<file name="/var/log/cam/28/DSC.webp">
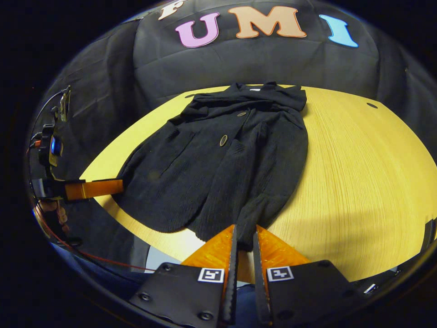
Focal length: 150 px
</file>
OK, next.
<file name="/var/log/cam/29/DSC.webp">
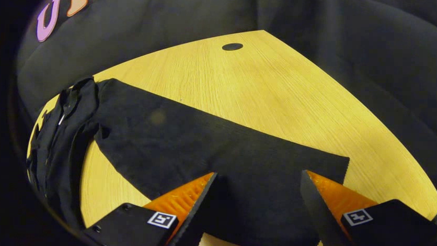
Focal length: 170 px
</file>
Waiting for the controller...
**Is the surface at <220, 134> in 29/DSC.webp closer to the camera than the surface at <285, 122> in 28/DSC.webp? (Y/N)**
Y.

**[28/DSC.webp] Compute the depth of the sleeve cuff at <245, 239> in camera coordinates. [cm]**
11.1 centimetres.

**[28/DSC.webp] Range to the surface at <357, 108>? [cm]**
28.8 centimetres.

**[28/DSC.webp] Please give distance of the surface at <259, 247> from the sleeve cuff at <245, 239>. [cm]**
2.2 centimetres.

